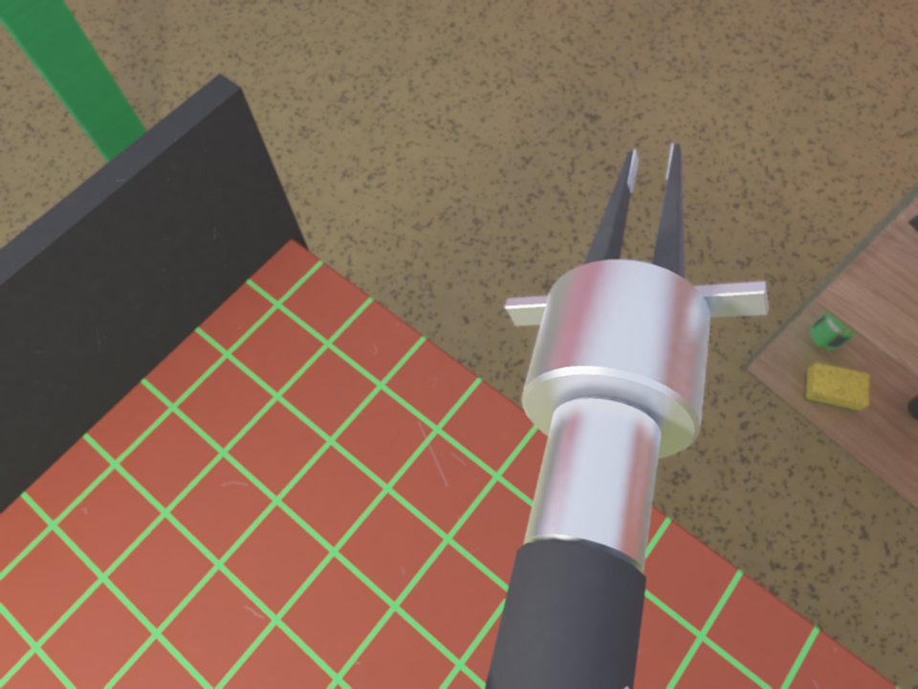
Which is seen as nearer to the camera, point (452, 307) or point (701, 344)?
point (701, 344)

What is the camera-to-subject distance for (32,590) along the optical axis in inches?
17.97

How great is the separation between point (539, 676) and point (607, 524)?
51 millimetres

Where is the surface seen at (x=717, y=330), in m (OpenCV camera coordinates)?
(0.507, -0.027, 1.310)

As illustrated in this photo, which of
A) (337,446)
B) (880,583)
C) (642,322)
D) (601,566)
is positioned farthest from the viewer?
(880,583)

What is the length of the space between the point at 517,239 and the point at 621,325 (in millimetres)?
1182

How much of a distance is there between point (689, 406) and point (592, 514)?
55 mm

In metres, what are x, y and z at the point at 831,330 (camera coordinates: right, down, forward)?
(0.684, -0.025, 1.227)

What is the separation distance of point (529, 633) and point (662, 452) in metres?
0.100

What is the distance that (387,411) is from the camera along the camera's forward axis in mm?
504

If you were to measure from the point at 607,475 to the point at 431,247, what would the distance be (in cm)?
120.6

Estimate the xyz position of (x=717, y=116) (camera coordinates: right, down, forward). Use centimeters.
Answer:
(59.2, -52.2, 152.8)

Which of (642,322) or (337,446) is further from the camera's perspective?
(337,446)

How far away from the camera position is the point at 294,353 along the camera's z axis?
1.722 feet

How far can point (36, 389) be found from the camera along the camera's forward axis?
1.430 ft

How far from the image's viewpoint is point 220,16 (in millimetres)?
1690

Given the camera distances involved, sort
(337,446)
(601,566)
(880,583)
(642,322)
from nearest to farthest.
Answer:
(601,566) → (642,322) → (337,446) → (880,583)

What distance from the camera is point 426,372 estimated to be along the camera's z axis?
516mm

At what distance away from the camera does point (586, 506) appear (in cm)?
21.9

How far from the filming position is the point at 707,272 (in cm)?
136.3

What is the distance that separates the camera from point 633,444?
9.18 inches

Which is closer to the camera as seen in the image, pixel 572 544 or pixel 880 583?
pixel 572 544

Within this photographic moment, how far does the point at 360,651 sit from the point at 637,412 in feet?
0.964
